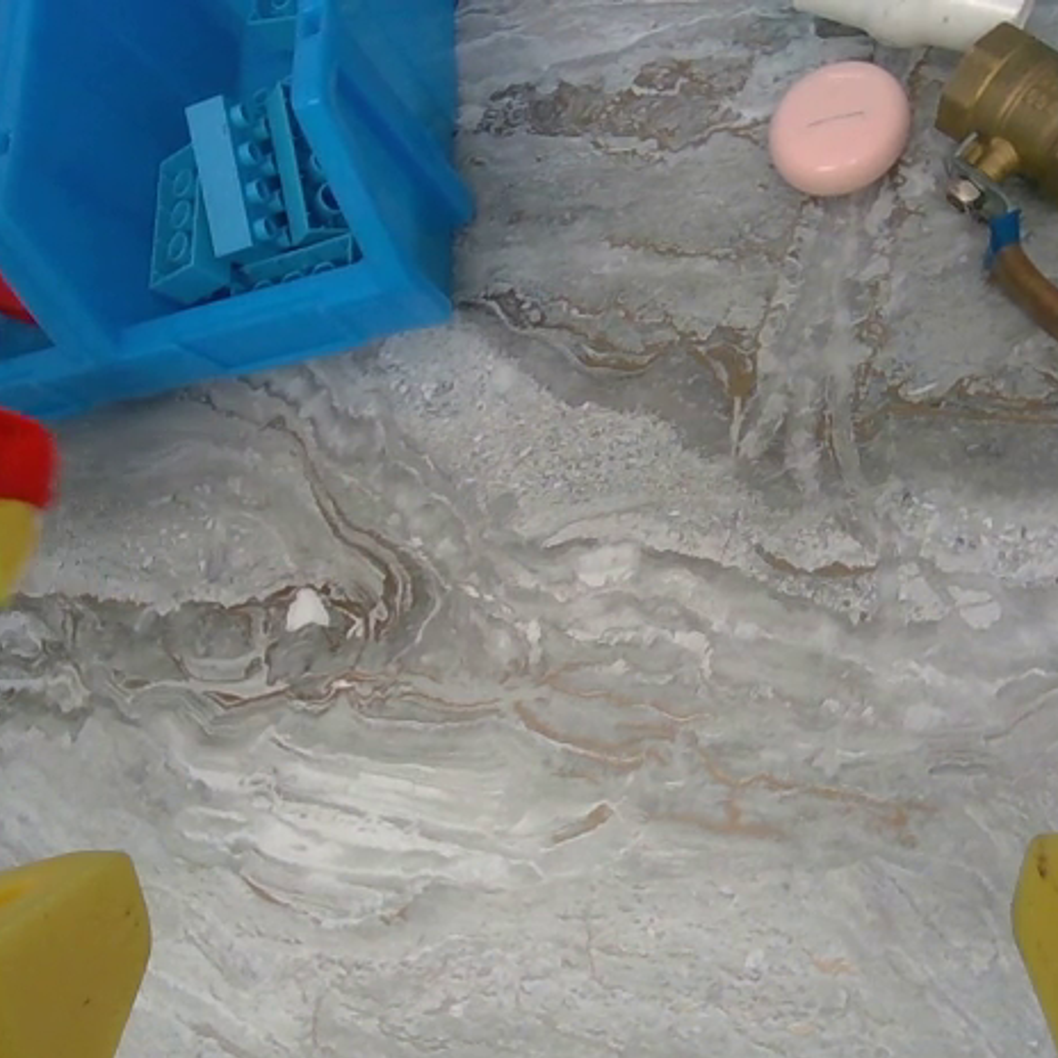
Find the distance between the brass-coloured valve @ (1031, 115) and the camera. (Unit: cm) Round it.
Roughly 28 cm.
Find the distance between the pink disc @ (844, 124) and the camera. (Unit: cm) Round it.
Roughly 31 cm.
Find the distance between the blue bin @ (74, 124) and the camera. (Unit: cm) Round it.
Roughly 36 cm.
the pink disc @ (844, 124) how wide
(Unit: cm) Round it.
It's about 5 cm across.
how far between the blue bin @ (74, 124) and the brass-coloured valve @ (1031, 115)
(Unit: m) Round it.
The distance is about 0.36 m.
